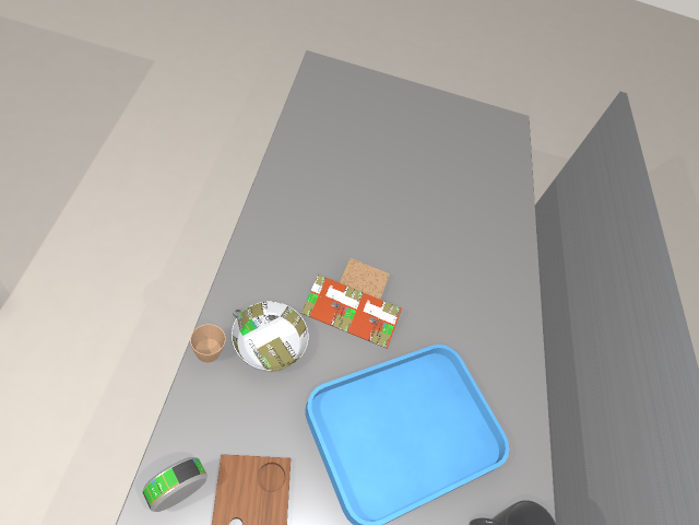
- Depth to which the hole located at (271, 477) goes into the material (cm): 1.0
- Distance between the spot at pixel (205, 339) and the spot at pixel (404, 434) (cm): 38.5
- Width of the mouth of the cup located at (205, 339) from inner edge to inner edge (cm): 5.5
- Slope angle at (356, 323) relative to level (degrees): 17
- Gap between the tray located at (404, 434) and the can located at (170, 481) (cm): 17.8
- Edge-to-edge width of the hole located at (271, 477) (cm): 4.4
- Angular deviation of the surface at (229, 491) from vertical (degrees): 90
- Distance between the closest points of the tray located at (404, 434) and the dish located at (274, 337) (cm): 5.7
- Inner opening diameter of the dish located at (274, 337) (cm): 13.3
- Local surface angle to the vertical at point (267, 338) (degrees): 90
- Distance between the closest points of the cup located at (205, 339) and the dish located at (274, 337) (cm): 1.3
